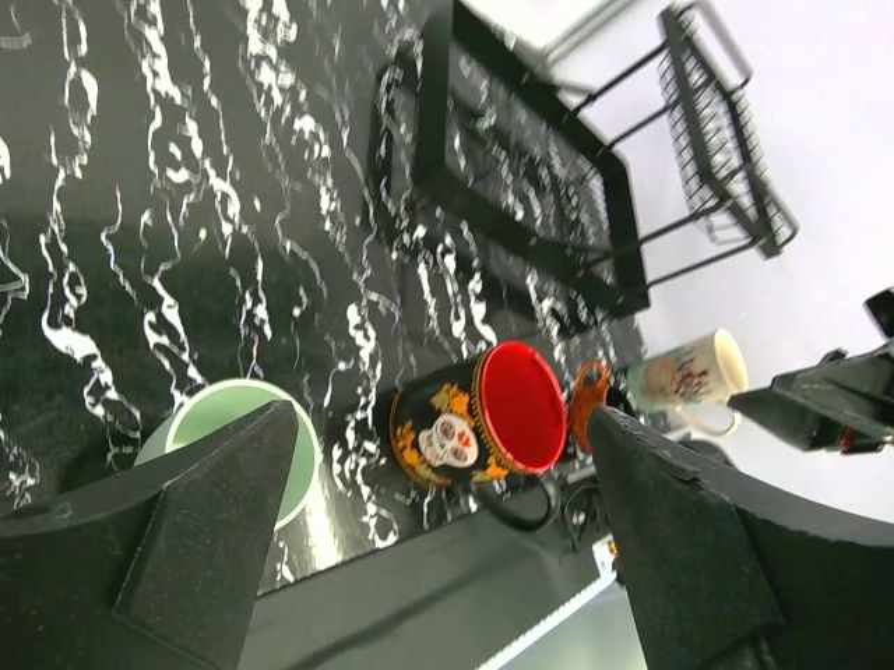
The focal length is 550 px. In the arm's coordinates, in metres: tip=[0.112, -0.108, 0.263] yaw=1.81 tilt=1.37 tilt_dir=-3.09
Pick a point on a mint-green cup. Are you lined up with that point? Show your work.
Mint-green cup: pixel (225, 401)
Where the gripper would land if lowered straight down: (147, 503)
Offset right in the picture: about 0.005 m
Offset up in the picture: about 0.046 m
Picture right, in the arm's axes = (cos(yaw), sin(yaw)) = (cos(1.81), sin(1.81)) = (-0.237, 0.972)
Picture up, in the arm's axes = (-sin(yaw), cos(yaw)) = (-0.972, -0.237)
Move = offset right * picture right + offset up * picture up = 0.005 * (-0.237, 0.972) + 0.046 * (-0.972, -0.237) = (-0.046, -0.006) m
New position = tip + move = (0.112, -0.108) + (-0.046, -0.006) = (0.066, -0.114) m
Distance to move = sqrt((-0.046)^2 + (-0.006)^2) = 0.046 m
Lined up (within 0.02 m)? 0.046 >= 0.02, so no
